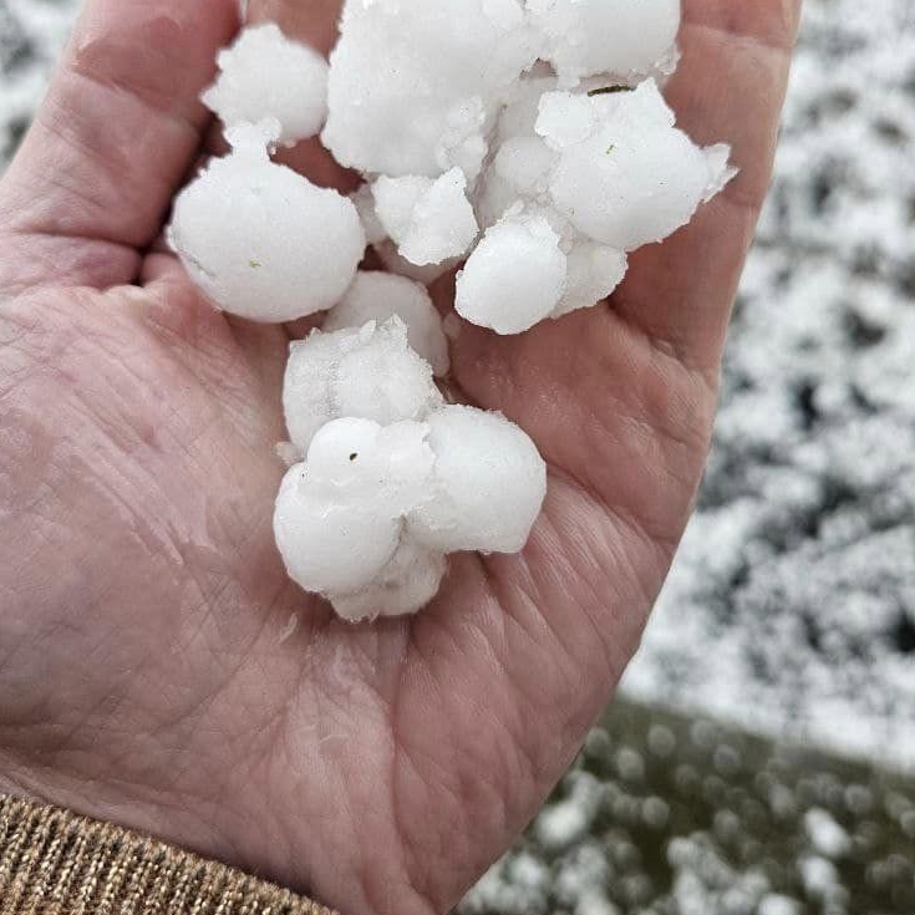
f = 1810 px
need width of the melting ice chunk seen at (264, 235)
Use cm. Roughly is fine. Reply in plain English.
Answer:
Approximately 2 cm.
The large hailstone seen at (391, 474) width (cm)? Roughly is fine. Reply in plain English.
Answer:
Close to 3 cm.
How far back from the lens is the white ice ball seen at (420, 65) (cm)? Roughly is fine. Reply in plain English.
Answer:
That's 21 cm.
